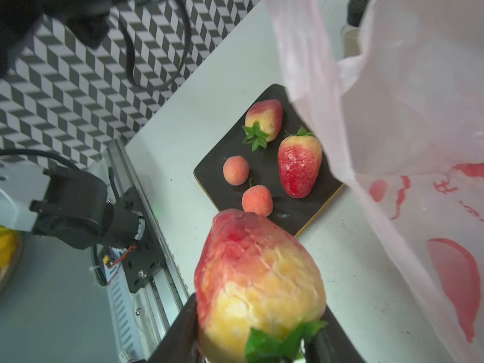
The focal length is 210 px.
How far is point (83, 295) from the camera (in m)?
0.358
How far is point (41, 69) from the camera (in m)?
0.417
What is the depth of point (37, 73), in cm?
41.6
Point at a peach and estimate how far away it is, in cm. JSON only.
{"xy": [235, 170], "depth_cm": 29.6}
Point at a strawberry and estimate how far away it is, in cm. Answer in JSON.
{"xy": [299, 151], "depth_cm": 24.5}
